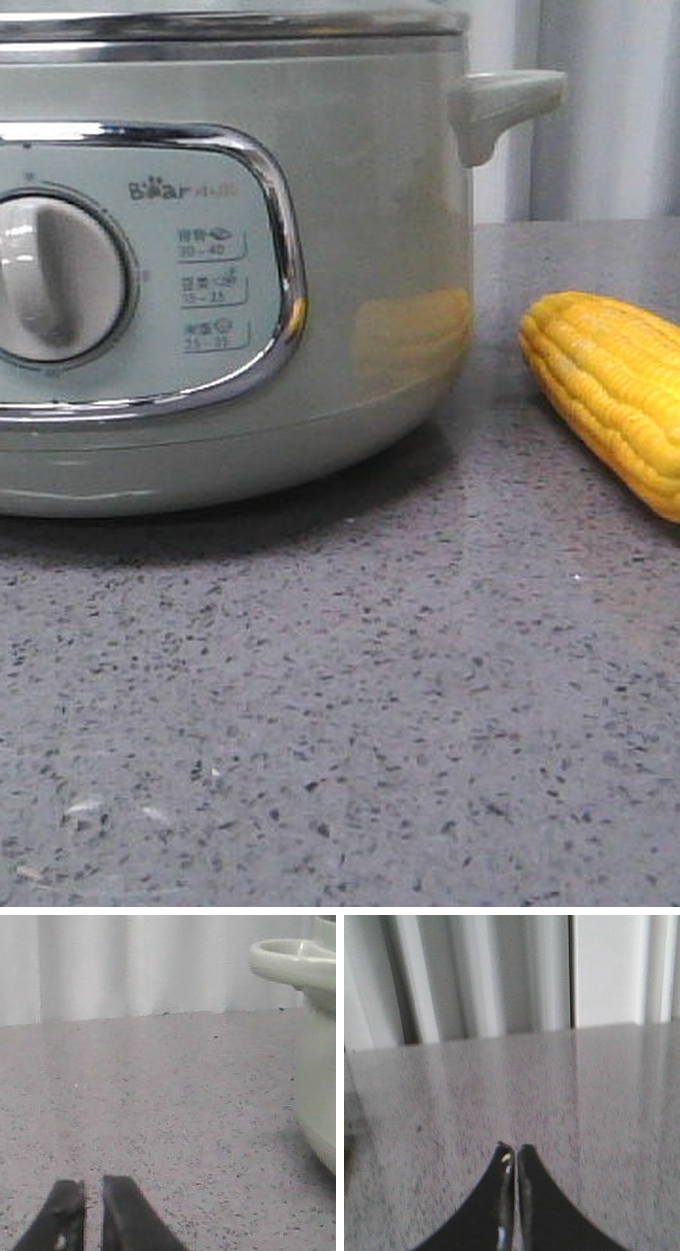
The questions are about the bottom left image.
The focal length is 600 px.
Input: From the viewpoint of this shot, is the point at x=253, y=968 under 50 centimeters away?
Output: yes
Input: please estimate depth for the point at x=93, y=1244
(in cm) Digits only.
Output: 11.3
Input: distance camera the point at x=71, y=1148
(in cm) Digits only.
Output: 37.5
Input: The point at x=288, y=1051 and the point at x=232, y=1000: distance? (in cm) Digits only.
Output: 13.8
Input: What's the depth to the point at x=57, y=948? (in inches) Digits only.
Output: 24.8
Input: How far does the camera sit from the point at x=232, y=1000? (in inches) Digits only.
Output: 26.2
